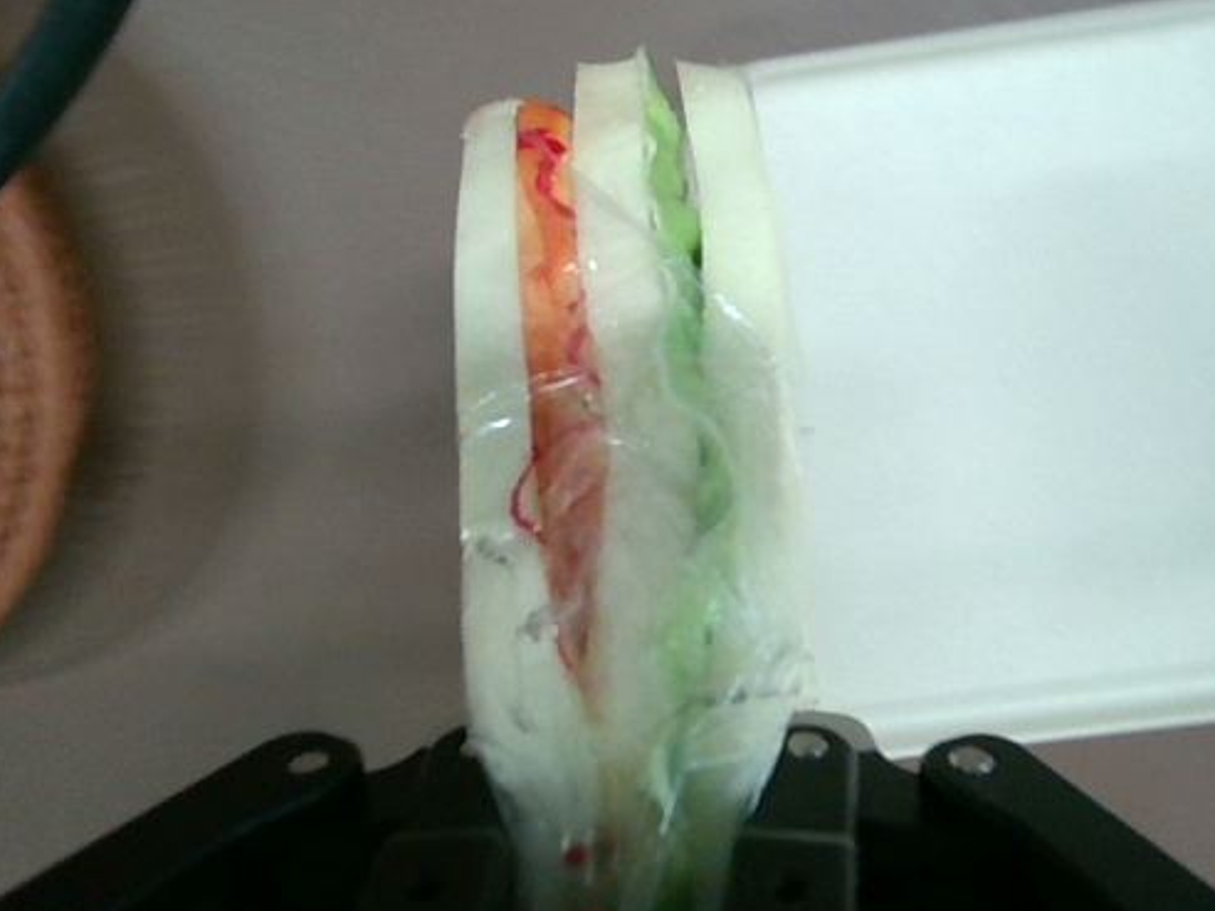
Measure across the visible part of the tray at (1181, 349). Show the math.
Physical size ≈ 27.3 cm
Edges: (1137, 5), (1214, 719)
Apparent size = √((1214 - 1137)² + (719 - 5)²) = 718 px
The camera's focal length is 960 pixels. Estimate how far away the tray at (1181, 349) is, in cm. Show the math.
Distance from the camera = focal length × physical size / apparent size = 960 × 27.3 / 718 = 36.5 cm
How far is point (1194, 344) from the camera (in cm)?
34.9
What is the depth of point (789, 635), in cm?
12.3
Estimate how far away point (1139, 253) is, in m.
0.34
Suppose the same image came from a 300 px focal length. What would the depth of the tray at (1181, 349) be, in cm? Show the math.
Distance from the camera = focal length × physical size / apparent size = 300 × 27.3 / 718 = 11.4 cm
